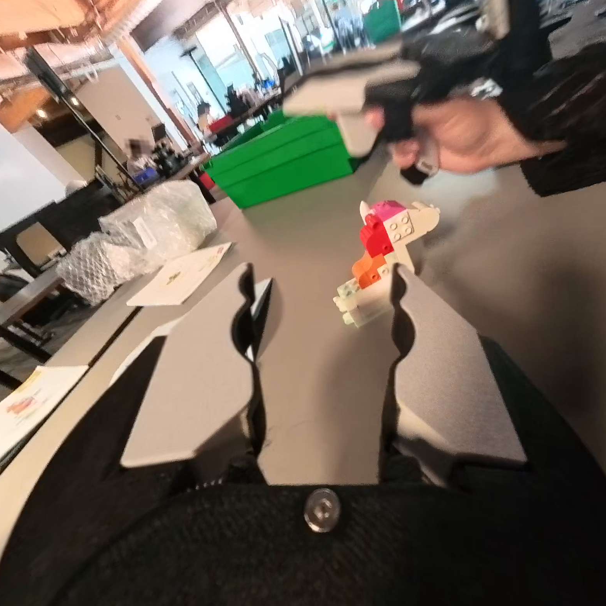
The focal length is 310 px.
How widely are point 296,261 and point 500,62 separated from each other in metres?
0.242

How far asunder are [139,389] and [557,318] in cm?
19.3

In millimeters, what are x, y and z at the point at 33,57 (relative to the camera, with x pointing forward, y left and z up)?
(2512, 2034, 1881)

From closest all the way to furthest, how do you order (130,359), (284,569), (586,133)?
1. (284,569)
2. (586,133)
3. (130,359)

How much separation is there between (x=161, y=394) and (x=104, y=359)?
418 mm

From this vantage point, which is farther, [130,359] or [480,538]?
[130,359]

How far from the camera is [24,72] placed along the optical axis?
493.8cm

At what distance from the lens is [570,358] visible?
0.463 ft

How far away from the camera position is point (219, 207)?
0.738 metres

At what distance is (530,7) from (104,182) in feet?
7.444

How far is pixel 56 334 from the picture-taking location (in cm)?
379.9

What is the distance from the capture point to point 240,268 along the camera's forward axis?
0.129 m

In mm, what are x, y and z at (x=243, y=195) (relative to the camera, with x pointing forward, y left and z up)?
(590, 107, 203)

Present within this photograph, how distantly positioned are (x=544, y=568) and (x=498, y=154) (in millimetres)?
309

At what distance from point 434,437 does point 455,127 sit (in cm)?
26.1

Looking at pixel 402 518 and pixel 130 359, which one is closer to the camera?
pixel 402 518

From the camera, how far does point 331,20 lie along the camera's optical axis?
187.07 inches

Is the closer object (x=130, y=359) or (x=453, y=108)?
(x=453, y=108)

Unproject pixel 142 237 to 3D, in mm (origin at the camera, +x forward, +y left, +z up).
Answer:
(555, 271, 113)

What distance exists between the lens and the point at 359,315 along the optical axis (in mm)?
225

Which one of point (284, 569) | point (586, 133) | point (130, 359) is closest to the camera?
point (284, 569)

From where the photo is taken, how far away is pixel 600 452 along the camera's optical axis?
0.373 feet

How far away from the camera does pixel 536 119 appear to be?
0.780ft
